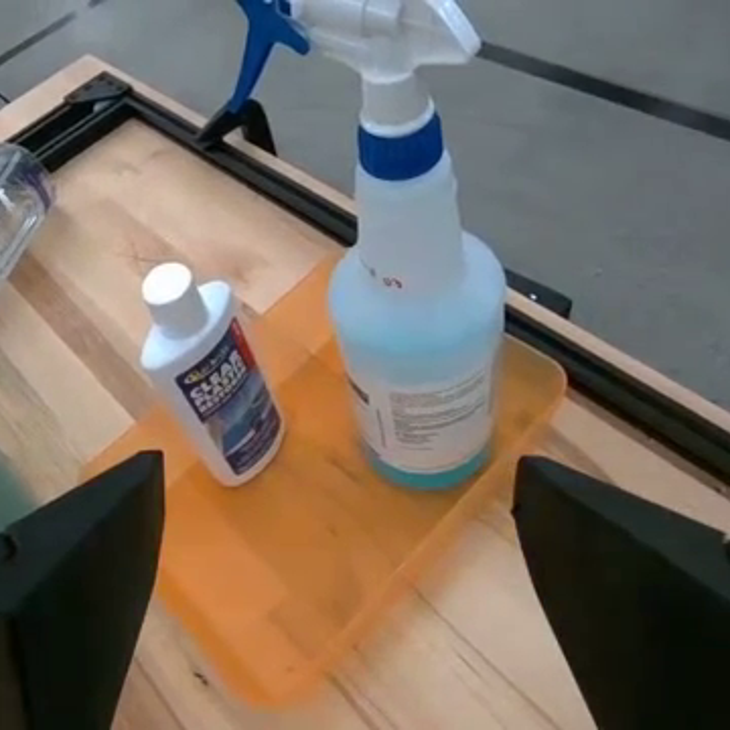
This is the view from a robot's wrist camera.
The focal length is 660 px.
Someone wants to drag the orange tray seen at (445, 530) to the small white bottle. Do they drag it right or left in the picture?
left

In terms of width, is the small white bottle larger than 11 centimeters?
No.

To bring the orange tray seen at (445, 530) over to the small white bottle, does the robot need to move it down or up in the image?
up

